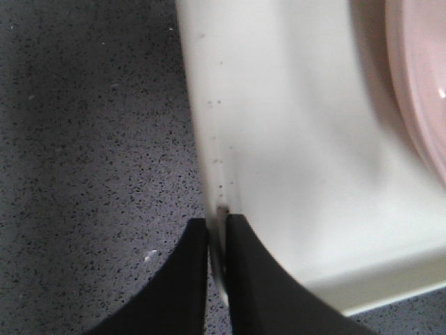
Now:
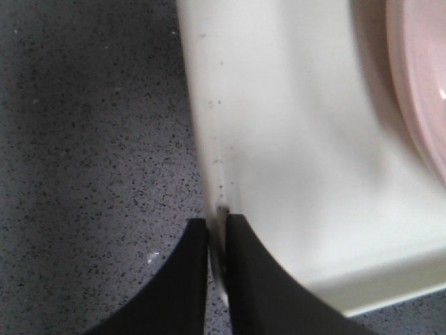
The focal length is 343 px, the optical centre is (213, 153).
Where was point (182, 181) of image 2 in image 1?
[179, 177]
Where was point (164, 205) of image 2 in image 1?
[160, 201]
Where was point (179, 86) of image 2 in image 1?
[176, 82]
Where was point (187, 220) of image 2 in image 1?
[185, 218]
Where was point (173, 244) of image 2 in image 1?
[170, 241]
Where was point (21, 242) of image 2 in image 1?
[16, 238]
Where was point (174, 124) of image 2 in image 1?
[171, 121]
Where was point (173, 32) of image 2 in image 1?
[170, 28]
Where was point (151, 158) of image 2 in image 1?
[148, 155]
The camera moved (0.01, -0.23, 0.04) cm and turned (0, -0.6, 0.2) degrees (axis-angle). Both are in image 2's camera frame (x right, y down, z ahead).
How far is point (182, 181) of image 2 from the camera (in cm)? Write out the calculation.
Same point in image 1: (179, 177)
Lens distortion: small
Without the rotation = (179, 177) rotated by (0, 0.6, -0.2) degrees = (183, 177)
Parallax in y = 177 - 181 = -4 px, too small to triangulate
Depth by eye ≈ 25.1 cm
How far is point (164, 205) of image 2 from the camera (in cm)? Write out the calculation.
Same point in image 1: (160, 201)
Lens distortion: small
Without the rotation = (160, 201) rotated by (0, 0.6, -0.2) degrees = (164, 201)
Parallax in y = 201 - 205 = -4 px, too small to triangulate
Depth by eye ≈ 24.8 cm
